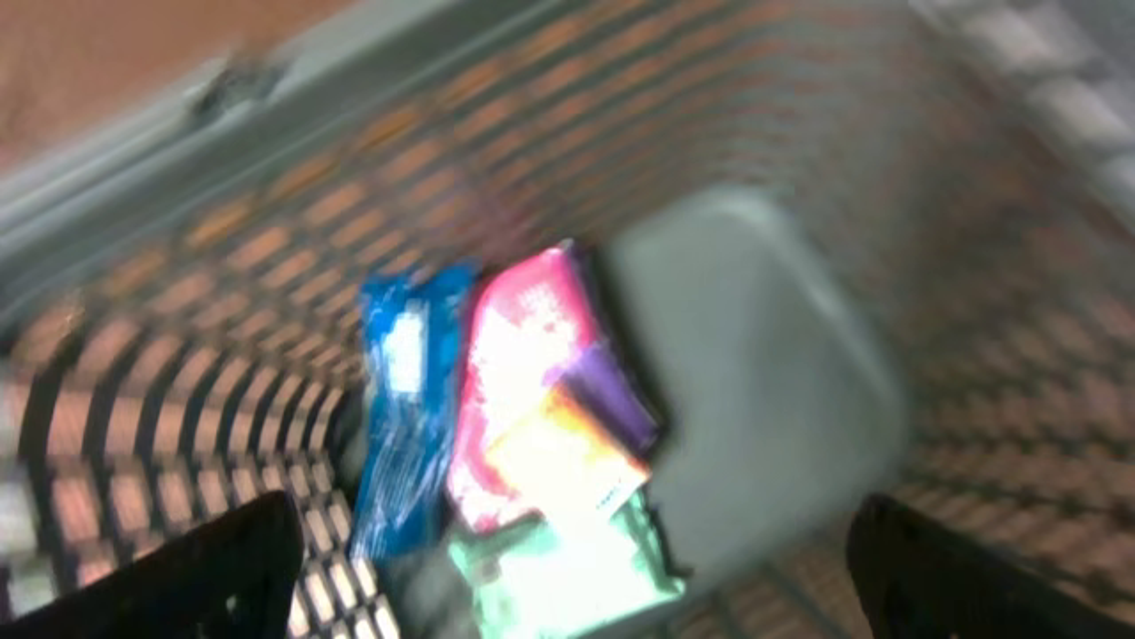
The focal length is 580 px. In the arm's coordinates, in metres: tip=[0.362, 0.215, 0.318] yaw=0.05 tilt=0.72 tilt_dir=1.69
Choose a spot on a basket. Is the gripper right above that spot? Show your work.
Basket: pixel (467, 130)
Going straight down, the gripper lands at: (592, 490)
Error right in the picture ≈ -0.050 m
Error up in the picture ≈ 0.146 m
Picture right, in the arm's axes = (cos(yaw), sin(yaw)) = (cos(0.05), sin(0.05)) = (0.999, 0.050)
Picture up, in the arm's axes = (-sin(yaw), cos(yaw)) = (-0.050, 0.999)
Move = error right × picture right + error up × picture up = -0.050 × (0.999, 0.050) + 0.146 × (-0.050, 0.999) = (-0.057, 0.143) m
New position = tip + move = (0.362, 0.215) + (-0.057, 0.143) = (0.305, 0.358) m
Distance to move = √((-0.057)² + 0.143²) = 0.154 m
Lined up (within 0.02 m)? 0.154 ≥ 0.02, so no
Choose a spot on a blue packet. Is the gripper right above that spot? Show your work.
Blue packet: pixel (412, 311)
Going straight down, the gripper lands at: (592, 490)
Error right in the picture ≈ -0.097 m
Error up in the picture ≈ 0.094 m
Picture right, in the arm's axes = (cos(yaw), sin(yaw)) = (cos(0.05), sin(0.05)) = (0.999, 0.050)
Picture up, in the arm's axes = (-sin(yaw), cos(yaw)) = (-0.050, 0.999)
Move = error right × picture right + error up × picture up = -0.097 × (0.999, 0.050) + 0.094 × (-0.050, 0.999) = (-0.102, 0.089) m
New position = tip + move = (0.362, 0.215) + (-0.102, 0.089) = (0.260, 0.304) m
Distance to move = √((-0.102)² + 0.089²) = 0.135 m
Lined up (within 0.02 m)? 0.135 ≥ 0.02, so no
